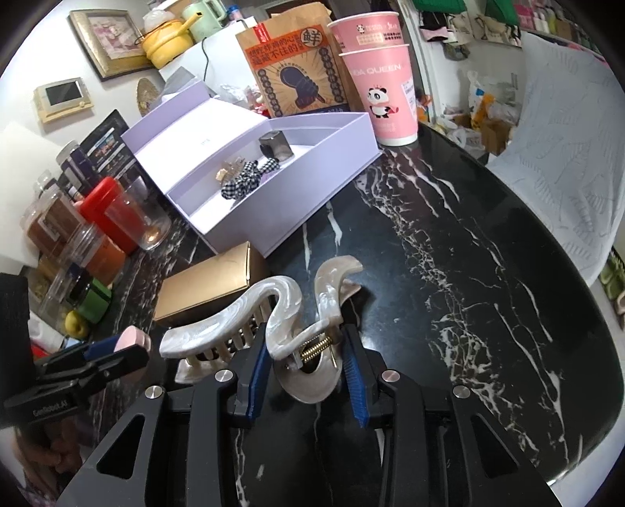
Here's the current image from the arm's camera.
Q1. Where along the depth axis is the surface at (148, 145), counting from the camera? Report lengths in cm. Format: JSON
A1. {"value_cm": 38.1}

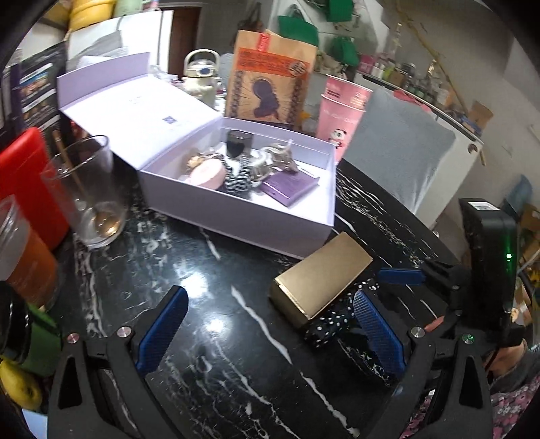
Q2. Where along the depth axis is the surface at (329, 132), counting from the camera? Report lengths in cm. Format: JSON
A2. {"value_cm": 34.0}

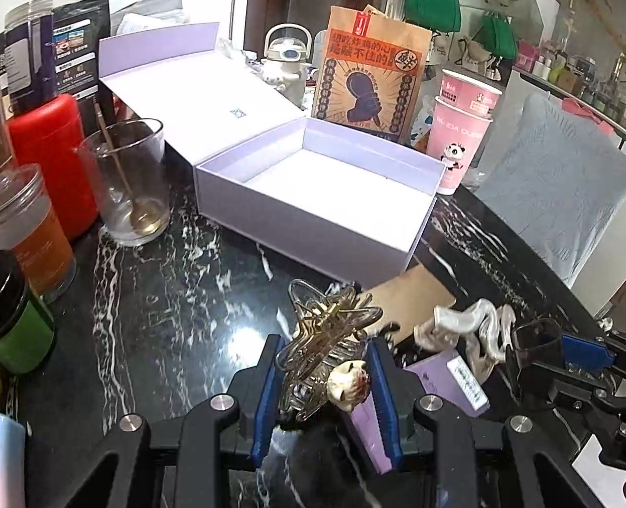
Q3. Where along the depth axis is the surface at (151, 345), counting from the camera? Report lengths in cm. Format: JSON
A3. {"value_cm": 20.4}

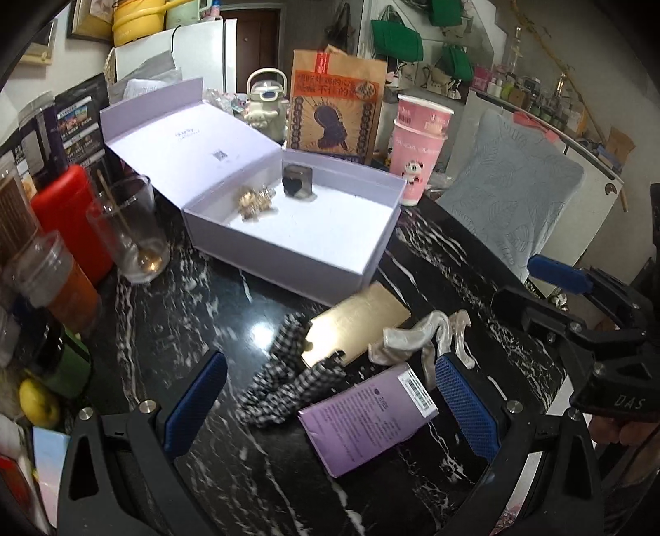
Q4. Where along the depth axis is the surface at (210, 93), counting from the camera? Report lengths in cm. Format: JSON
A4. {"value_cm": 40.3}

